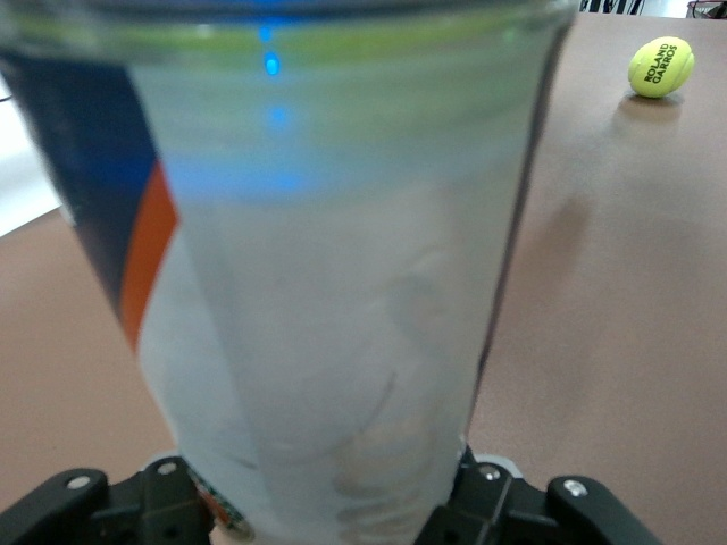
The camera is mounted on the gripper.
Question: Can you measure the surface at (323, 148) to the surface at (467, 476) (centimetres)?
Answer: 9.4 centimetres.

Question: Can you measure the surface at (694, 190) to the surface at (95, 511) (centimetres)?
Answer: 48.1 centimetres.

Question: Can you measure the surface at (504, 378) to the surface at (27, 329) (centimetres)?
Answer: 31.4 centimetres.

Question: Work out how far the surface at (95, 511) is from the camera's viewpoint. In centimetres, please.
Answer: 10.0 centimetres.

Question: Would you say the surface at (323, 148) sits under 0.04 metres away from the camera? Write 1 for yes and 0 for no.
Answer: 0

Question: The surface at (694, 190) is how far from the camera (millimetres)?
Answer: 394 millimetres.

